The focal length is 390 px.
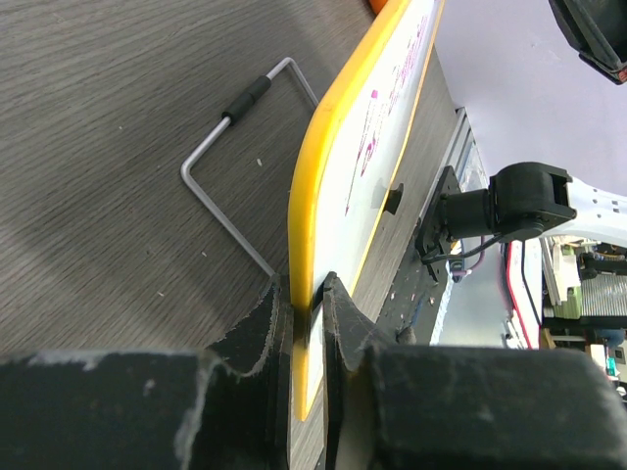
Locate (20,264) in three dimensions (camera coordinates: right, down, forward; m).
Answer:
(-0.116, 0.011, 0.150)

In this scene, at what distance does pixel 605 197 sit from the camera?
44.7cm

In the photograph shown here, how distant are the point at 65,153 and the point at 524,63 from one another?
2.308ft

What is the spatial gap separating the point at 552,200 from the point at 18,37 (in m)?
0.471

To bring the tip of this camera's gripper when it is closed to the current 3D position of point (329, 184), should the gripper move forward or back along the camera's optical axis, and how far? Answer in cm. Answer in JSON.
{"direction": "back", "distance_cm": 5.7}

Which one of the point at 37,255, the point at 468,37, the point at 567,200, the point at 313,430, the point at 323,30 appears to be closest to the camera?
the point at 37,255

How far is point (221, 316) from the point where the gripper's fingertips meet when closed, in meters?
0.095

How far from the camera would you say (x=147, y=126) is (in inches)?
7.95

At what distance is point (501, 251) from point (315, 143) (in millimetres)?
851

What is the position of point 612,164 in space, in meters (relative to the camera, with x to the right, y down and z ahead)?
(0.545, -0.134, 0.694)

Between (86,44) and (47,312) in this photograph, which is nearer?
(47,312)

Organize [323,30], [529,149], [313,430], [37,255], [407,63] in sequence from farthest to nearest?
[529,149], [323,30], [313,430], [407,63], [37,255]

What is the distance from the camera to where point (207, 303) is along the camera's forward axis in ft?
0.713

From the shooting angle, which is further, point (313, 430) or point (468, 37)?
point (468, 37)

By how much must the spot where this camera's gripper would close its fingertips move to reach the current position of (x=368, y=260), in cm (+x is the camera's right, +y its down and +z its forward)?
(5.6, 0.5, 22.1)

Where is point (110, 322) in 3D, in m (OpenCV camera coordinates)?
(-0.093, 0.039, 0.174)

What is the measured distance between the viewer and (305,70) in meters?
0.325

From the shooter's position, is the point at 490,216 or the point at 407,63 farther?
the point at 490,216

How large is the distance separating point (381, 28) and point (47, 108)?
0.147 meters

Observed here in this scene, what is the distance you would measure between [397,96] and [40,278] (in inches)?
6.88

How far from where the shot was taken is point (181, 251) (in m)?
0.209

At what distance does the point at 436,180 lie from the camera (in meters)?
0.555

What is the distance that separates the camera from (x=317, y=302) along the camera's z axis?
0.418 ft

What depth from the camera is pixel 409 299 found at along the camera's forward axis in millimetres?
431

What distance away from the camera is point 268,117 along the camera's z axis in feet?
0.919

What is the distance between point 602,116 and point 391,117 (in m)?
0.667

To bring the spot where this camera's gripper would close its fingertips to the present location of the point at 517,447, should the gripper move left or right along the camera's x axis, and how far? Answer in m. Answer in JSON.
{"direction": "right", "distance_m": 0.019}
